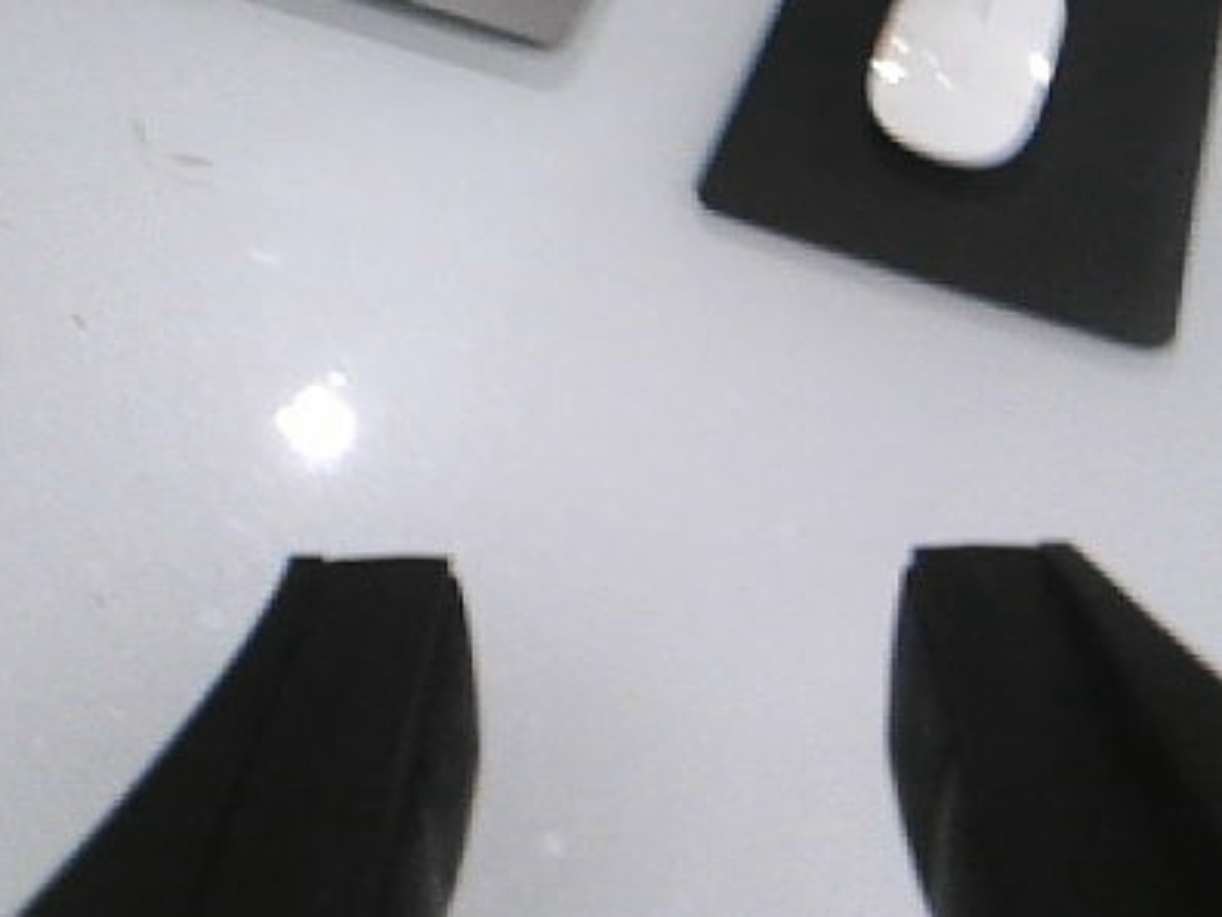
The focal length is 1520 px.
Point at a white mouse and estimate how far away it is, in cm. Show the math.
Pixel: (961, 60)
Opposite edges: (882, 30), (1049, 86)
Apparent span = sqrt((1049 - 882)^2 + (86 - 30)^2) = 176 px
Actual span: about 6.0 cm
Depth = focal length * actual span / apparent span = 1520 * 6.0 / 176 = 51.8 cm
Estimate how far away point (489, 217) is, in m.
0.488
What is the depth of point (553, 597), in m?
0.411
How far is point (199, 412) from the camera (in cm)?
43.1
